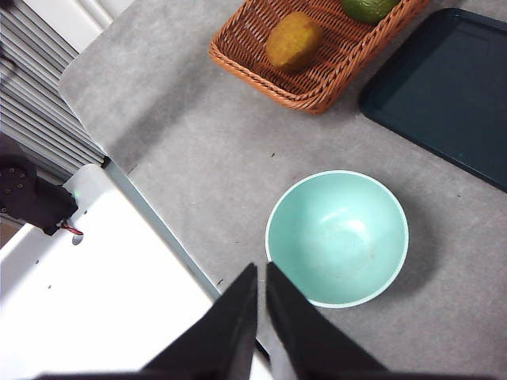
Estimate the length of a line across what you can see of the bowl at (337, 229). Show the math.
Actual size ≈ 12.4 cm
Opposite edges: (291, 186), (388, 285)
Size in the image = √((388 - 291)² + (285 - 186)²) = 139 px
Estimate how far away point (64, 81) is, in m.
0.673
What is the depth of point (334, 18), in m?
0.468
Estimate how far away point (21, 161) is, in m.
0.428
